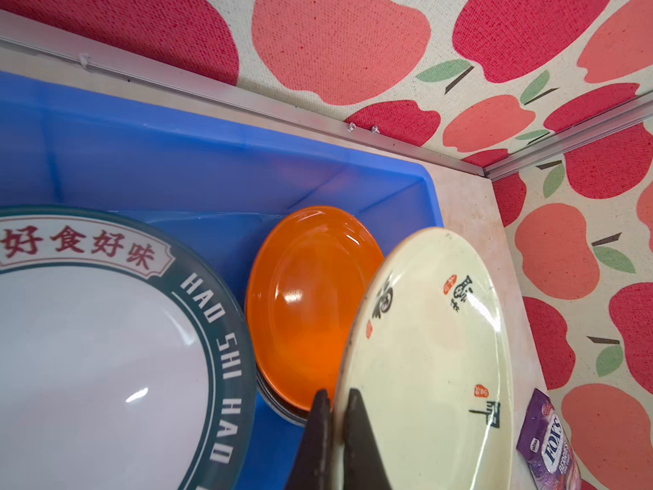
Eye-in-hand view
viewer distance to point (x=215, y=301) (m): 0.182
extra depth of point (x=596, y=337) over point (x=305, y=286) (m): 0.306
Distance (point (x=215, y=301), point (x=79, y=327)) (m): 0.064
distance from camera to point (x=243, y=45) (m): 0.258
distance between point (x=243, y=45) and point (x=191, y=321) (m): 0.225
